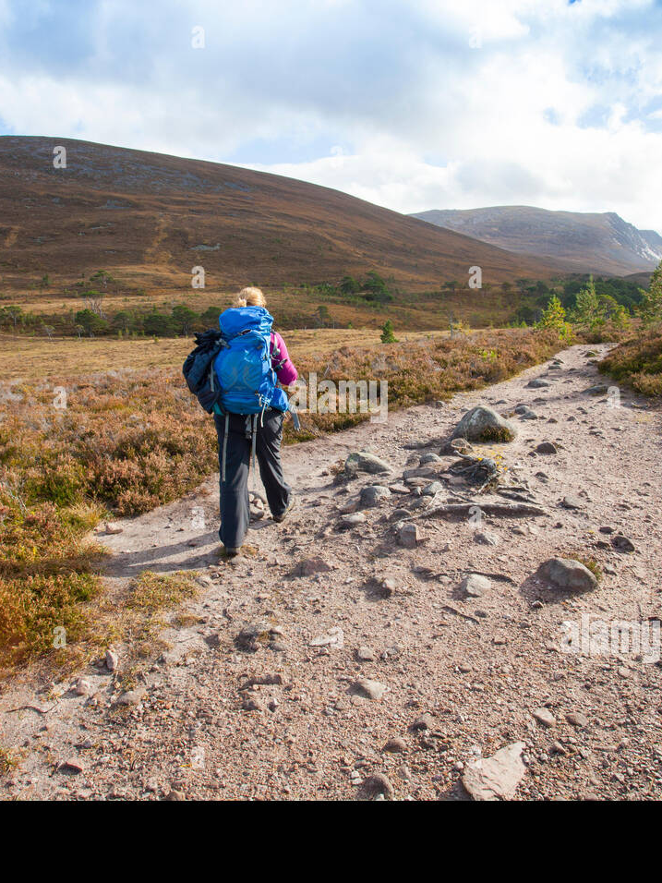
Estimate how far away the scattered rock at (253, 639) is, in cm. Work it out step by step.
Opposite edges: (238, 649), (266, 625)
True size ≈ 34.3 cm
Size in pixels = √((266 − 238)² + (649 − 625)²) = 37 px
Focal length ≈ 490 px
Distance from the camera = focal length × true size / size in pixels = 490 × 34.3 / 37 = 454.2 cm
